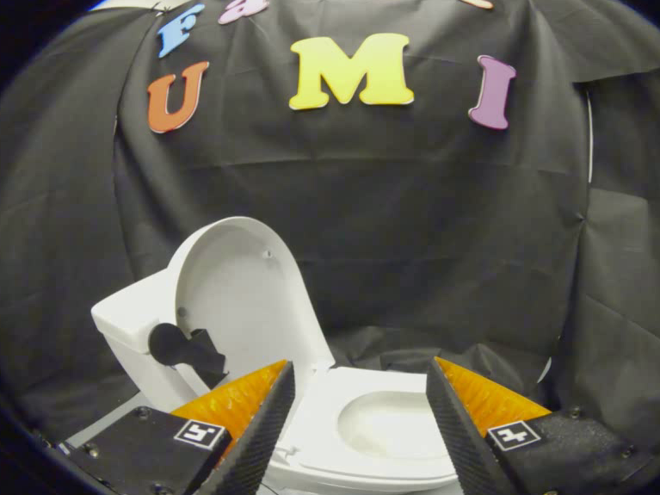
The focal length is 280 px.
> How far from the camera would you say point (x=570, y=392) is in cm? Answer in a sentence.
The camera is 55.0 centimeters from point (x=570, y=392).
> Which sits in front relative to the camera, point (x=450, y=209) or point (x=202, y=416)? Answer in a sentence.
Point (x=202, y=416) is closer.
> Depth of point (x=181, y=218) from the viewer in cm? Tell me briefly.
107.6 centimeters, roughly.
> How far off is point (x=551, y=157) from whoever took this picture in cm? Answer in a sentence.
I'd estimate 66.4 centimeters.
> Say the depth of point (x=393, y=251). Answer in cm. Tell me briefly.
101.0 centimeters, roughly.
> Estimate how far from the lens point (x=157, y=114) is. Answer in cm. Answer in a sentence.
I'd say 89.0 centimeters.
